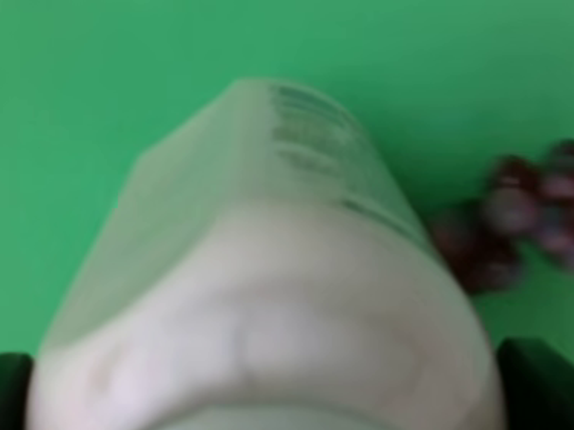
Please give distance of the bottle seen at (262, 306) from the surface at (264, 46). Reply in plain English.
The distance of the bottle seen at (262, 306) from the surface at (264, 46) is about 248 mm.

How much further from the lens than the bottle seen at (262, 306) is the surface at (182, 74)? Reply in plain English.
Relative to the camera, the surface at (182, 74) is deeper than the bottle seen at (262, 306) by 230 mm.

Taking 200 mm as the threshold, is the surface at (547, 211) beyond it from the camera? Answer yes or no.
Yes

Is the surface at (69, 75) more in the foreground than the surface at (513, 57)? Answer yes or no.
Yes

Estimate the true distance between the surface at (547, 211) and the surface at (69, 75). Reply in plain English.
Measured in 3D, the distance from the surface at (547, 211) to the surface at (69, 75) is 178 mm.

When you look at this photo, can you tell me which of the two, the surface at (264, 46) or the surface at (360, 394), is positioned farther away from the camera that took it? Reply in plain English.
Comparing the surface at (360, 394) and the surface at (264, 46), the more distant object is the surface at (264, 46).

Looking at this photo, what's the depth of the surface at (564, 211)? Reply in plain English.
The surface at (564, 211) appears at a camera distance of 348 mm.

